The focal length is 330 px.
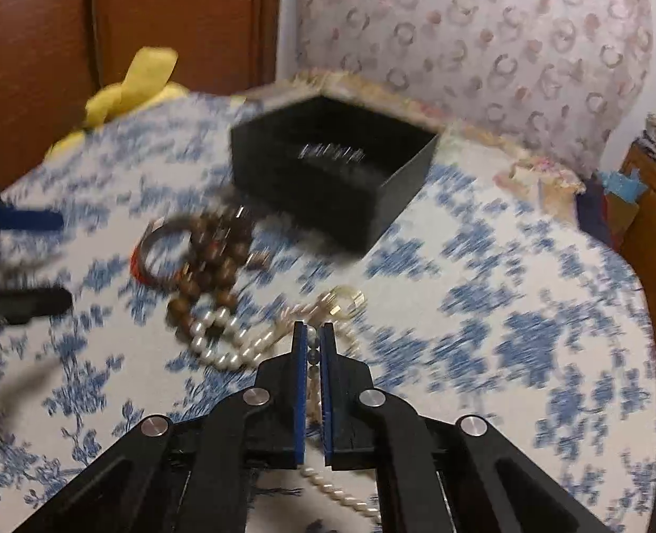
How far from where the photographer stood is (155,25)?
66.8 centimetres

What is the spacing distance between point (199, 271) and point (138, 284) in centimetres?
4.6

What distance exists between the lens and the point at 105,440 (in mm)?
117

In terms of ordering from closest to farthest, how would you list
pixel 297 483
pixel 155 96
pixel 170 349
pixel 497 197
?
pixel 297 483, pixel 170 349, pixel 497 197, pixel 155 96

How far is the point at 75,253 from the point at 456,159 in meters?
1.051

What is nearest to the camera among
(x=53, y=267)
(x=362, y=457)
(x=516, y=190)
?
(x=362, y=457)

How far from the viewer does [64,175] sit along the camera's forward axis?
0.852 ft

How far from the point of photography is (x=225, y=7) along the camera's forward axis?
2.800ft

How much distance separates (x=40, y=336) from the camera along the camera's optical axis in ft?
0.472

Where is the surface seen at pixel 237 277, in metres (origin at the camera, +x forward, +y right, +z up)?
(0.198, -0.056, -0.007)

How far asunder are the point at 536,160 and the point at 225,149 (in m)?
1.260

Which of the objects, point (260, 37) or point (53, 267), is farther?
point (260, 37)

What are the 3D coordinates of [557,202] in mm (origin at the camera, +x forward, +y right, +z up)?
(885, 779, 207)

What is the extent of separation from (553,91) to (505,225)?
1.886 metres

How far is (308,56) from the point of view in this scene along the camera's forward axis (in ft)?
6.382

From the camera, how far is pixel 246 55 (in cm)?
110.0

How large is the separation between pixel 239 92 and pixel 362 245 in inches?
49.82

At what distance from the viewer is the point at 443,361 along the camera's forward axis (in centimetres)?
17.3

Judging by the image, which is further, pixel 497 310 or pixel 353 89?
pixel 353 89

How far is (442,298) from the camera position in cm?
20.4

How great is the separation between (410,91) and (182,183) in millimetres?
1998

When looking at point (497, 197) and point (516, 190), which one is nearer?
point (497, 197)

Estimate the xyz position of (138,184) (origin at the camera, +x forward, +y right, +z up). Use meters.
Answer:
(0.255, -0.173, 0.074)
